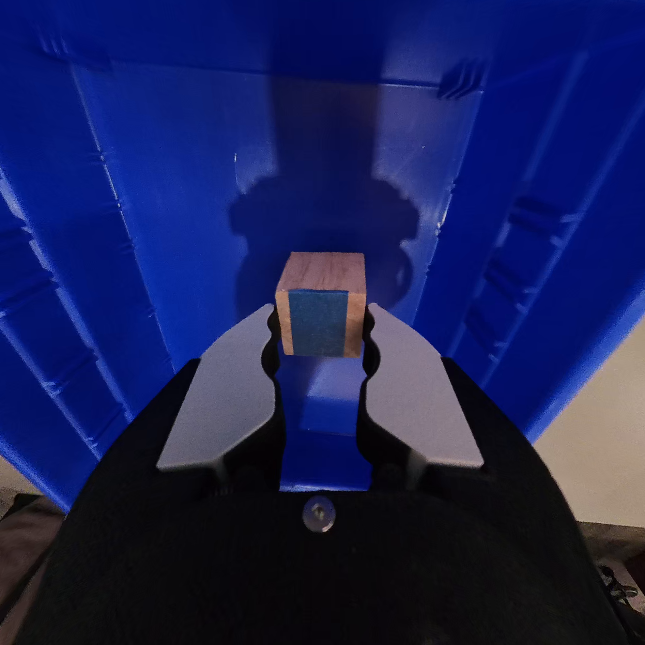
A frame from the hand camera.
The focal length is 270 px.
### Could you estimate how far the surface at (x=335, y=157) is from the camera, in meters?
Close to 0.136 meters.

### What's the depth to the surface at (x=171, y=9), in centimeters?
Depth: 7.5 centimeters.

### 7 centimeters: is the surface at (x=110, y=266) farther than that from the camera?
yes

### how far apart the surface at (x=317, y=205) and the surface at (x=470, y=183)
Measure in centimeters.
Approximately 7.5 centimeters.

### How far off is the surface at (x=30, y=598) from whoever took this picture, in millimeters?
It's about 350 millimeters away.

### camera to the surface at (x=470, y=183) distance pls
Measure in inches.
5.0 inches.

